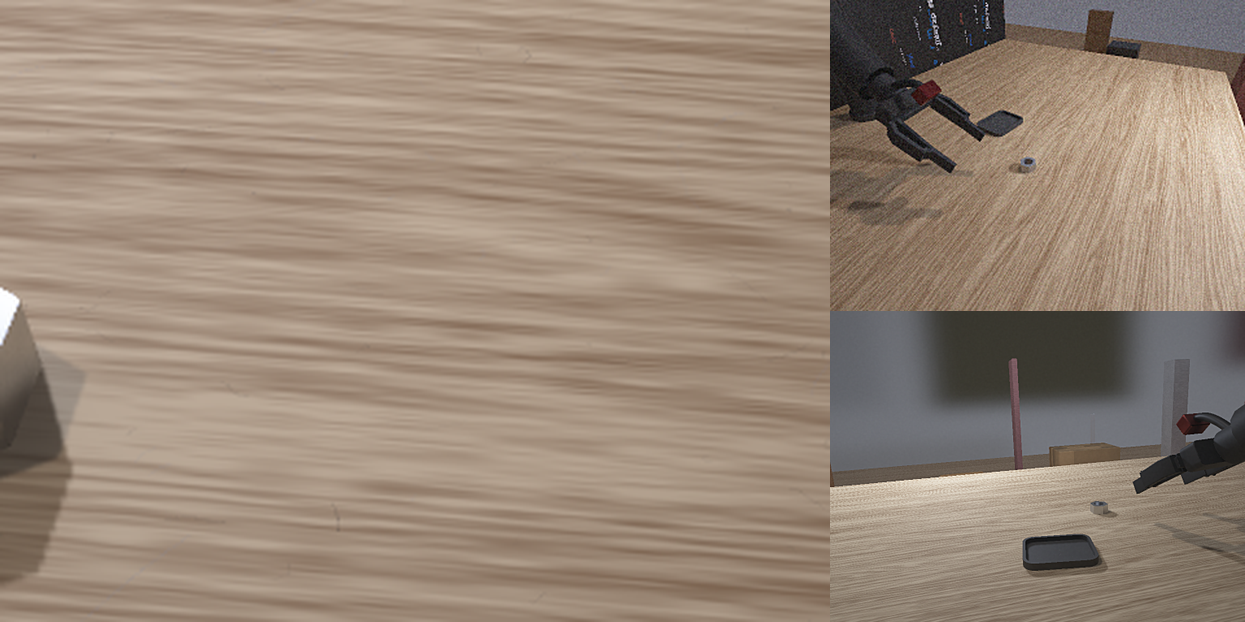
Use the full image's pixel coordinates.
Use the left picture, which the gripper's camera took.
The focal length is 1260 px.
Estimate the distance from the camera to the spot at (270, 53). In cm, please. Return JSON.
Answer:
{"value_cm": 29.0}
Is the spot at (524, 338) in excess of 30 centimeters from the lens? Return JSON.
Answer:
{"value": false}
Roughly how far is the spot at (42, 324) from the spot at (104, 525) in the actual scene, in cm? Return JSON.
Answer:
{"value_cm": 4.8}
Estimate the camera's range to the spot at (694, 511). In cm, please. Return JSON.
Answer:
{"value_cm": 20.4}
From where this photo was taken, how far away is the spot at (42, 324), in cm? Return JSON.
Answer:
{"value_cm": 23.3}
